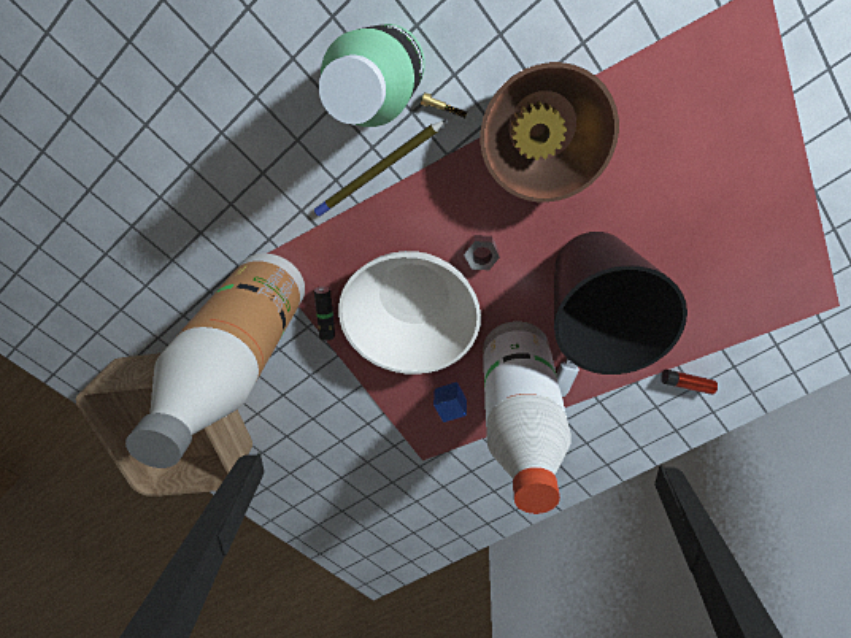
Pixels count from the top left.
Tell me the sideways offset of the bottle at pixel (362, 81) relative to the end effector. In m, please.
0.048 left
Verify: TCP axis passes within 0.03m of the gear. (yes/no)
no
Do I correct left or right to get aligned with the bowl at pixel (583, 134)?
right
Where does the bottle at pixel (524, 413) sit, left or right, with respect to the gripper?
right
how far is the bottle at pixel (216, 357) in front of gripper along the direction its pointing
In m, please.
0.170
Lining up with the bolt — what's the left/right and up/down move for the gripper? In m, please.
0.017 left; 0.044 up
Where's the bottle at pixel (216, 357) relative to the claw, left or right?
left
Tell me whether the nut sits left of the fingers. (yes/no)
no
